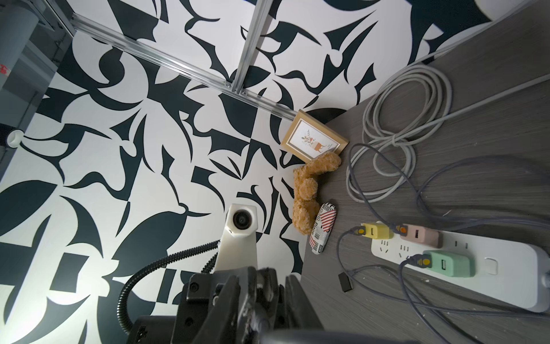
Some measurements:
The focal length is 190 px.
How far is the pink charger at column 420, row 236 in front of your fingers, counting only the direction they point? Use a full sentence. Counting only the direction the gripper points, the pink charger at column 420, row 236 is ahead of the jaw tips by 17.4 centimetres.
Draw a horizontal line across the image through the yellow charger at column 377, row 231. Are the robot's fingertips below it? Yes.
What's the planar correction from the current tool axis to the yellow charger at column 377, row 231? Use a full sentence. The sideways and vertical offset from the gripper's axis to the yellow charger at column 377, row 231 is 22.0 centimetres to the right and 17.7 centimetres down.
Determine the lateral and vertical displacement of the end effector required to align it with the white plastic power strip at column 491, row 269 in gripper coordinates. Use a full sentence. To center the white plastic power strip at column 491, row 269 on the tool axis, the gripper moves 30.5 centimetres to the right and 13.6 centimetres down.
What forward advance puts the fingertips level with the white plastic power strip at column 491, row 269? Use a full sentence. To be level with the white plastic power strip at column 491, row 269, the gripper must still advance 11.9 centimetres.
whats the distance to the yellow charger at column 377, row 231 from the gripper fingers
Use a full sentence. From the end effector fingertips to the yellow charger at column 377, row 231 it is 36.5 centimetres.
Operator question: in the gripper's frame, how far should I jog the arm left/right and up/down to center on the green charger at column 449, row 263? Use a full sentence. The sideways and vertical offset from the gripper's axis to the green charger at column 449, row 263 is 25.2 centimetres to the right and 13.3 centimetres down.
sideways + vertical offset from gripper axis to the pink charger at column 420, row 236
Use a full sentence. The sideways and vertical offset from the gripper's axis to the pink charger at column 420, row 236 is 24.8 centimetres to the right and 13.3 centimetres down.
